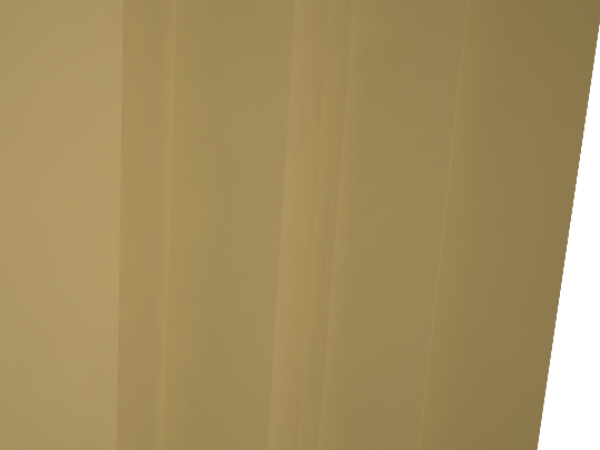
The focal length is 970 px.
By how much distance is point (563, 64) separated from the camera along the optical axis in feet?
12.5

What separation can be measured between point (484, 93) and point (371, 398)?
1396 millimetres

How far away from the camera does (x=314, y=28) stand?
2473 mm

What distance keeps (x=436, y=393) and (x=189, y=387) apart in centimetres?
188

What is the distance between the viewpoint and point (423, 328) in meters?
2.94

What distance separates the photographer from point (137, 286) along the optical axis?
2.03 metres

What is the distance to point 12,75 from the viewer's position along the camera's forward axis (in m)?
1.92

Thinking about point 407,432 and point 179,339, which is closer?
point 179,339

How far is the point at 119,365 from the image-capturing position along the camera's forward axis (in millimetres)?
1932

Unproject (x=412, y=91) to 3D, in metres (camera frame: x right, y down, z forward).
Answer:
(0.31, -0.36, 2.91)

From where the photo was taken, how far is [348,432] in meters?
2.99

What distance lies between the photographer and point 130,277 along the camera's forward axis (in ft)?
6.50

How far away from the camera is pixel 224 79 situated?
2211 millimetres

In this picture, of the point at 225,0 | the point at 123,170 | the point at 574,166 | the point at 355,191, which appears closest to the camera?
the point at 123,170

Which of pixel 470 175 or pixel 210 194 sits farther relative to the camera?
pixel 470 175

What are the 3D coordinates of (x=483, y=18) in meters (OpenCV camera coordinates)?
(0.65, -0.71, 3.85)

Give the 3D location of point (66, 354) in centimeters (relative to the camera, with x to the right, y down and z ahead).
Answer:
(-47, 25, 194)

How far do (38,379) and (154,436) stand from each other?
1.20 ft

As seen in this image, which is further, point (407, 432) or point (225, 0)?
point (407, 432)

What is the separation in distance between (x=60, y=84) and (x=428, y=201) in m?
1.31

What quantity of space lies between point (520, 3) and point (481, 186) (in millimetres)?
633

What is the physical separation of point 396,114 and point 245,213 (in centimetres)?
84

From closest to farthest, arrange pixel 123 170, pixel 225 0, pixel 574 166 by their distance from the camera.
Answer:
pixel 123 170, pixel 225 0, pixel 574 166
